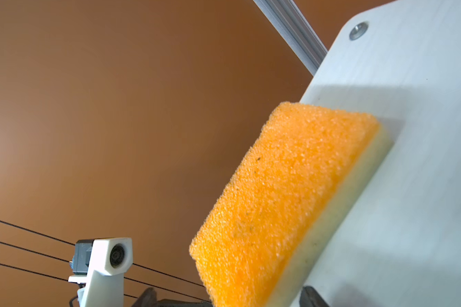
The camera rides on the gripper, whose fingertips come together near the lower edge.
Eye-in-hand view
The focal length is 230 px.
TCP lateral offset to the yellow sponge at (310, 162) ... right 0.04 m
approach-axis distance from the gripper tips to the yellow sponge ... 0.04 m
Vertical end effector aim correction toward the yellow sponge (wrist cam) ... up
